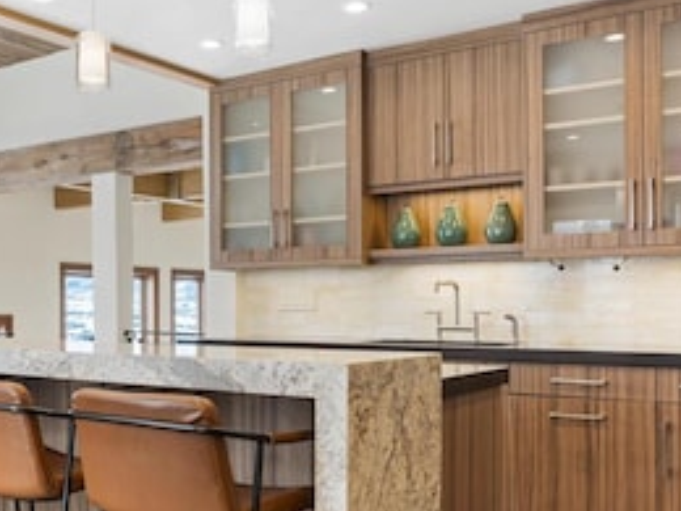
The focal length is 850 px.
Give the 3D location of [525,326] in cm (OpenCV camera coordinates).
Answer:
(94, 39, 471)

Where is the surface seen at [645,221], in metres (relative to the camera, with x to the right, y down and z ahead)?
(1.34, -0.14, 4.16)

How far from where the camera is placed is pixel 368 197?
4.94 m

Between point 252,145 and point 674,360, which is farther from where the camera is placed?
point 252,145

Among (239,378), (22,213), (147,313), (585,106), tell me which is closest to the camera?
(239,378)

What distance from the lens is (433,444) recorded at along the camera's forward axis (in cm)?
219

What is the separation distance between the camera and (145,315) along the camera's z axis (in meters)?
10.3

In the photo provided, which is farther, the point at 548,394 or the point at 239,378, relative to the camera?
the point at 548,394

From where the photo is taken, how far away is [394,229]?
503 centimetres

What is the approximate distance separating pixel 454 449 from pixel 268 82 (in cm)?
327

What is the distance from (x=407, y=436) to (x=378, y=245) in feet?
9.89

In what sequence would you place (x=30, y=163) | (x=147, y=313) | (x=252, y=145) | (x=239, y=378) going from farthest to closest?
(x=147, y=313) → (x=30, y=163) → (x=252, y=145) → (x=239, y=378)

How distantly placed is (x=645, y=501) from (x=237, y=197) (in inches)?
113

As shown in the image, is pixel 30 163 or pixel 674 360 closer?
pixel 674 360

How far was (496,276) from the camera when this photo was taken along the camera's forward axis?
4.81 metres

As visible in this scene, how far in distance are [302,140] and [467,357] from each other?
5.87 feet

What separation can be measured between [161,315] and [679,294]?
7165 mm

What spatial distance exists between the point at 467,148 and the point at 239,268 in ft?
5.12

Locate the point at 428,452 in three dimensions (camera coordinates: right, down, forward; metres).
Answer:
(0.21, 0.49, 2.16)

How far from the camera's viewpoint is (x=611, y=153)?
170 inches

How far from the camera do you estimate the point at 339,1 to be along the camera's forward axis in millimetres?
4155

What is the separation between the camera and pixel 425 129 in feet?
15.7

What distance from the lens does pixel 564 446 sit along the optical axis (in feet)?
12.6
